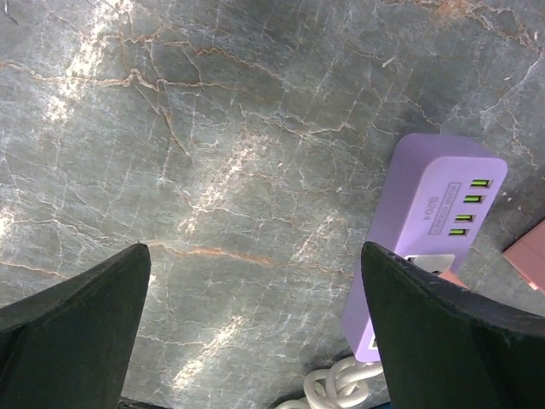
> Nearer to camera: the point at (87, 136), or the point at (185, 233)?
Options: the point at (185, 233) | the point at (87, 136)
the point at (87, 136)
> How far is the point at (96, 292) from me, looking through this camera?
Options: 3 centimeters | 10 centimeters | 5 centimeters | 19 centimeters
10 centimeters
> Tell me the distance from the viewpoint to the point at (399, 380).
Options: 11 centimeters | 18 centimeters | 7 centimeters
11 centimeters
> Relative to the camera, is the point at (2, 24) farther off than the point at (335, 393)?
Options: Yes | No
No
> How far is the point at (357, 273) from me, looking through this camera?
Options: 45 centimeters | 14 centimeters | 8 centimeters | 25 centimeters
25 centimeters
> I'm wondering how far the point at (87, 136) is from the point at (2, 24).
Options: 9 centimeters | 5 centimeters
5 centimeters
